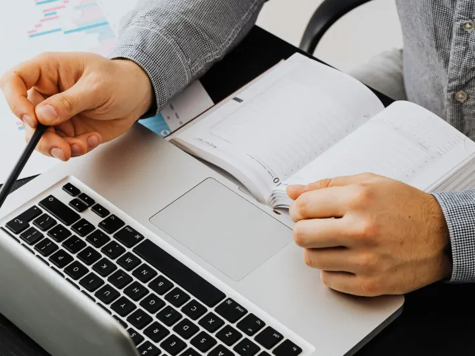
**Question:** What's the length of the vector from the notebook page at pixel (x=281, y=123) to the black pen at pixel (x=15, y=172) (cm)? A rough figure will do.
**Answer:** 25 cm

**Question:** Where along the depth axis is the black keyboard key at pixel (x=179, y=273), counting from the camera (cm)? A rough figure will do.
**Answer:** 82 cm

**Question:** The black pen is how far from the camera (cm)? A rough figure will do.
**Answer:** 84 cm

